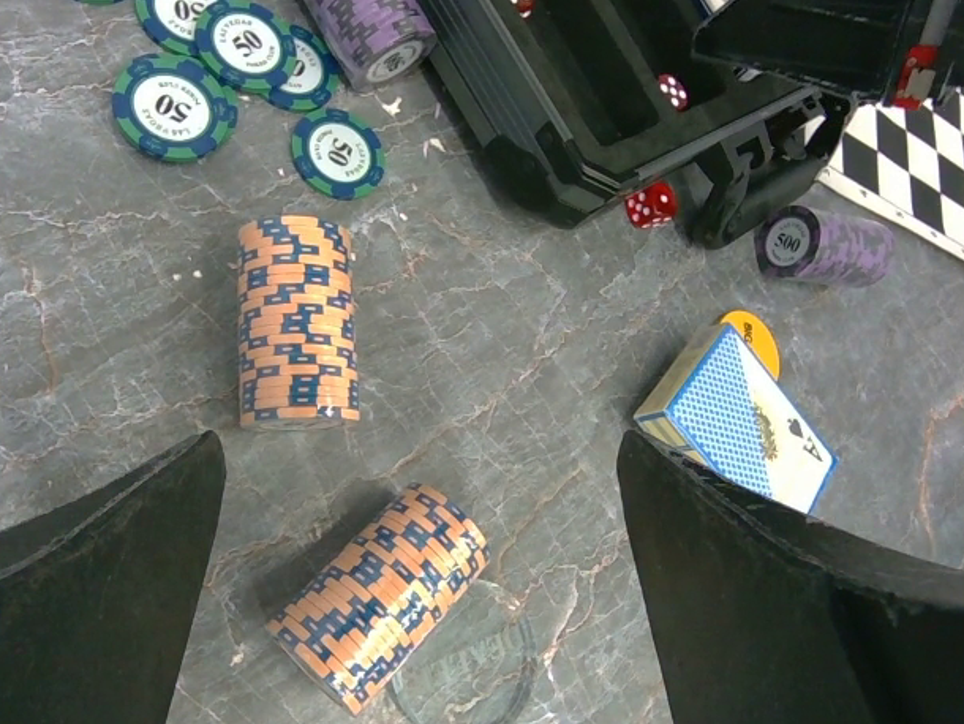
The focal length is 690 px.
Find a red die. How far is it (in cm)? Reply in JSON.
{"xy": [643, 214], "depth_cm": 34.3}
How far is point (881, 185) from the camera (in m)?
0.46
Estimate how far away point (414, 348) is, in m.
0.28
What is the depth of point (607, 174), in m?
0.27
